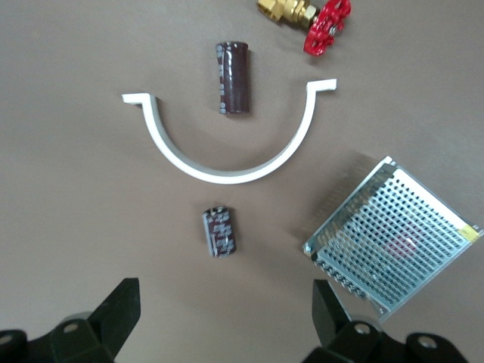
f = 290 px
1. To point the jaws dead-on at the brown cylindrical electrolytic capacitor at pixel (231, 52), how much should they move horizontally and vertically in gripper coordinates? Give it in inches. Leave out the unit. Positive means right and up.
(-0.1, +6.7)
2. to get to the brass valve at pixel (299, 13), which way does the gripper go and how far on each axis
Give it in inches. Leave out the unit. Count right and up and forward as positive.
(+2.2, +7.8, +3.9)
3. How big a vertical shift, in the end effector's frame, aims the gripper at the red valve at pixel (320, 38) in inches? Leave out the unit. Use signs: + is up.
+6.8
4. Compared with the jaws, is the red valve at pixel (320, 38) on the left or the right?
right
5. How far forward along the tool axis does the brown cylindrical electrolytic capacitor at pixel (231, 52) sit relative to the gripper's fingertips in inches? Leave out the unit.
4.2
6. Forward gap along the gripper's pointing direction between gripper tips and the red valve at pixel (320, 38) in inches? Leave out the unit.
3.3
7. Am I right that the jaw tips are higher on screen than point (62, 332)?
yes
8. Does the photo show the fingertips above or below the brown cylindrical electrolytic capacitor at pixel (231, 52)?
below
